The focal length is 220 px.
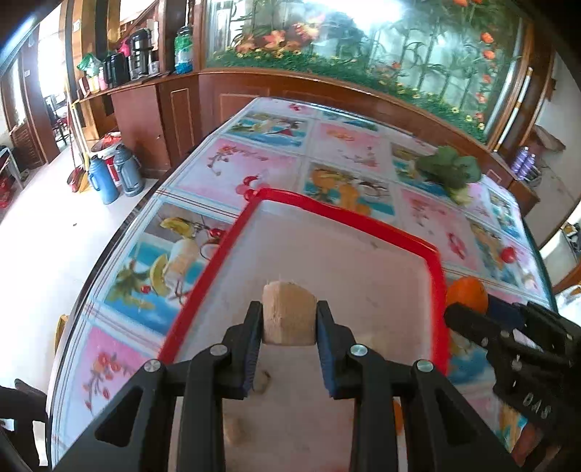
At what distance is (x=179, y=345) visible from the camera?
0.13 m

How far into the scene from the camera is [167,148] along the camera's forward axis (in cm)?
112.2

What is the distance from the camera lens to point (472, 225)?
28.5 centimetres

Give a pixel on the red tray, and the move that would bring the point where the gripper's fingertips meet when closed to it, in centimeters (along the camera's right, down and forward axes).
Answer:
[438,291], offset (14.3, 0.4, 4.4)

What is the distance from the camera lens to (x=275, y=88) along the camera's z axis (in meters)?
0.91

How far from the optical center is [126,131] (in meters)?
1.01

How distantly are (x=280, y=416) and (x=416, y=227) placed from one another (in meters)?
0.26

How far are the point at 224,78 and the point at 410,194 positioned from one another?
3.707ft

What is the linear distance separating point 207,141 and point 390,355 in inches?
13.68

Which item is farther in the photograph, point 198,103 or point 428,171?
point 198,103

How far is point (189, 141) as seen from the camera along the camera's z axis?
117.2cm

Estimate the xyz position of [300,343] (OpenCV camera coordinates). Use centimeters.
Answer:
(0.6, 4.3, 9.5)

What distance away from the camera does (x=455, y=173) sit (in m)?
0.28

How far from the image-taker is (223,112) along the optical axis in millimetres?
1066

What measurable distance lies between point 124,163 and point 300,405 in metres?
1.49

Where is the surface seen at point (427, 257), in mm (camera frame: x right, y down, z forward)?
(145, 8, 199)

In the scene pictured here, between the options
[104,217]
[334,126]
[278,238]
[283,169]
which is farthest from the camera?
[104,217]

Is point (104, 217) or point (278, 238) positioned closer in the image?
point (278, 238)
